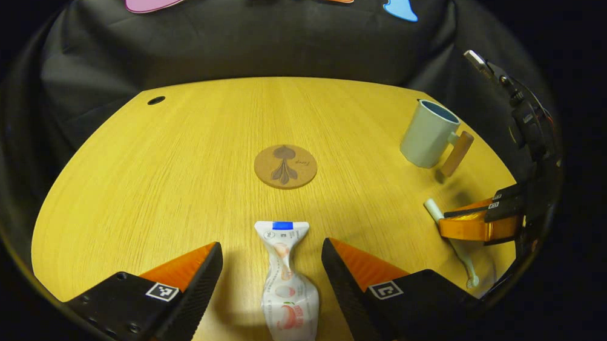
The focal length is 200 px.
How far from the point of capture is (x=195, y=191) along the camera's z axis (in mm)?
207

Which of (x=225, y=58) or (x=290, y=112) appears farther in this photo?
(x=225, y=58)

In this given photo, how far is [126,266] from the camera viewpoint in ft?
0.373

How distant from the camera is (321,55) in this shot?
50.6 centimetres

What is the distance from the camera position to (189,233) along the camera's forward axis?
0.544ft

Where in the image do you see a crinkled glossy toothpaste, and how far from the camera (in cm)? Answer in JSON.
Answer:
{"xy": [287, 288], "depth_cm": 12.5}

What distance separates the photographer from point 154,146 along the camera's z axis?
254 millimetres

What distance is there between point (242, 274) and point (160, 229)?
0.106m

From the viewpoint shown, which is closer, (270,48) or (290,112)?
(290,112)

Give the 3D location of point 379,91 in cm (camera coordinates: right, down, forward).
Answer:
(25.3, -28.0, 54.5)

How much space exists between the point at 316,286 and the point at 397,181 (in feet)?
0.623

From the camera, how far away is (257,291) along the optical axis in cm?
13.7

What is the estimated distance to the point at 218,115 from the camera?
0.341m

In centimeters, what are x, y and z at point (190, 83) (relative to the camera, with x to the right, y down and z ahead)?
(-34.2, -31.4, 47.4)

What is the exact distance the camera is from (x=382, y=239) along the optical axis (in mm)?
187

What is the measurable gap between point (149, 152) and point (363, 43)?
680 mm

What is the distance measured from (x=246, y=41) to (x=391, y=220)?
585mm

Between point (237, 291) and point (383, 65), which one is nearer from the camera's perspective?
point (237, 291)
